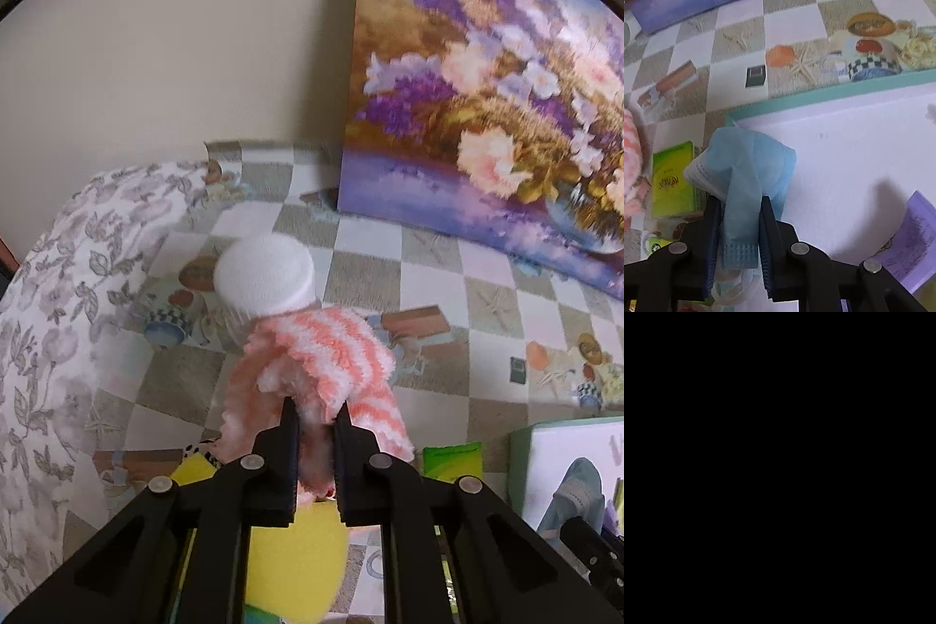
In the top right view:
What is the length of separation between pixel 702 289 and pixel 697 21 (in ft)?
1.10

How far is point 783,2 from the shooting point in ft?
0.82

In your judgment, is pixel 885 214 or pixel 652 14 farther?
pixel 652 14

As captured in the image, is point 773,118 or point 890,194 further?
point 773,118

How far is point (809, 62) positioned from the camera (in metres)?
0.21

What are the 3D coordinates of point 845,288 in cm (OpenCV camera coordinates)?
(2.4, 4.5, 7.1)

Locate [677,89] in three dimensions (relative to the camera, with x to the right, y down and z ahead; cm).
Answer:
(-11.8, -7.8, 25.1)

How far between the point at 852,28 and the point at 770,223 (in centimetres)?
21.0

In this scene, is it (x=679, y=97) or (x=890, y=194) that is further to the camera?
(x=679, y=97)

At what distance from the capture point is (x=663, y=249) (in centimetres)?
7.2

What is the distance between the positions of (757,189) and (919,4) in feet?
0.90

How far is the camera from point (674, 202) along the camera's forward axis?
0.18 meters

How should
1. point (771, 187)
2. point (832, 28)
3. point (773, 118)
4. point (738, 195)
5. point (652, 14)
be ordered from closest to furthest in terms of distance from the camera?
point (738, 195) < point (771, 187) < point (773, 118) < point (832, 28) < point (652, 14)

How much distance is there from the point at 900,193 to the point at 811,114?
0.09 m

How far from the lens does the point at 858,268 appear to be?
3.01 inches

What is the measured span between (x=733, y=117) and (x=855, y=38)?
0.477 ft

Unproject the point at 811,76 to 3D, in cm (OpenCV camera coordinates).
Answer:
(3.1, -7.2, 20.9)

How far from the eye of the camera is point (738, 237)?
9.9 centimetres

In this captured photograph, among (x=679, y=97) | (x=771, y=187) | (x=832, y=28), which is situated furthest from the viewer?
(x=679, y=97)

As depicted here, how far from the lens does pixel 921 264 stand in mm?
106

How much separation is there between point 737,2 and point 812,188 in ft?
0.88

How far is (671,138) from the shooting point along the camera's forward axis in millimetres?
231

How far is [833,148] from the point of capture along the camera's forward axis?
7.12 inches
